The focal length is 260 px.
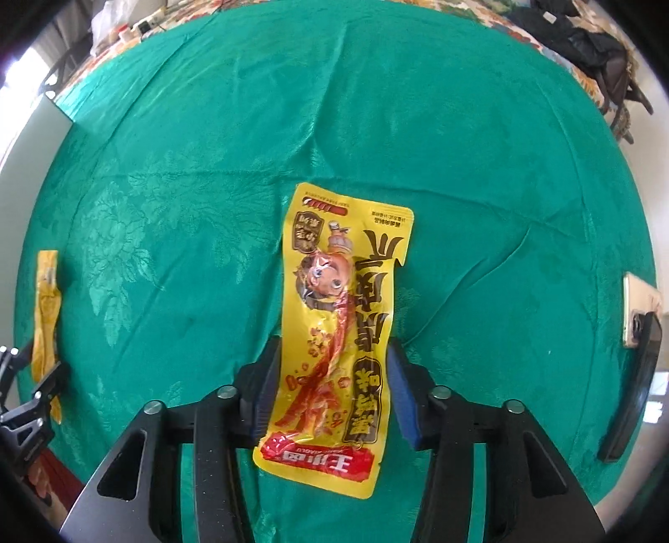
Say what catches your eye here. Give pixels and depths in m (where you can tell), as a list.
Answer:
- printed yellow packet (338,317): 0.120 m
- plain packet (48,317)
- phone (639,309)

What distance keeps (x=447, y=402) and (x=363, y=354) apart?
5.4 cm

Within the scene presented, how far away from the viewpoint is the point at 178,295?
13.7cm

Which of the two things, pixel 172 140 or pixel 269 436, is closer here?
pixel 269 436

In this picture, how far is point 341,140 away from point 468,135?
9.7 centimetres

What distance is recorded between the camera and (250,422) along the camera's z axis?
67 millimetres

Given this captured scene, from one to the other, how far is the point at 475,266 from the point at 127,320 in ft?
0.740

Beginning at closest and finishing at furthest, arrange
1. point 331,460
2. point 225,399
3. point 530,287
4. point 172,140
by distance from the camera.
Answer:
point 225,399, point 331,460, point 530,287, point 172,140

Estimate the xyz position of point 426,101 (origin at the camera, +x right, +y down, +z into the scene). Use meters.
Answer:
(0.075, -0.138, 0.159)

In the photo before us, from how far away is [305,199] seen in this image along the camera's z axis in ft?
0.470

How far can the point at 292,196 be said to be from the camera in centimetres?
14.5

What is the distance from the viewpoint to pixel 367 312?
0.123 metres

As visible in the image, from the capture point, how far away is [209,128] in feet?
0.529

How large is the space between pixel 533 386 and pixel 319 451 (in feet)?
0.453

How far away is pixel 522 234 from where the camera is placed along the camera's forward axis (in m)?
0.135

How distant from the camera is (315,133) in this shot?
0.504 ft

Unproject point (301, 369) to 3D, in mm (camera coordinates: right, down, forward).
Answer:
(-14, 45, 118)
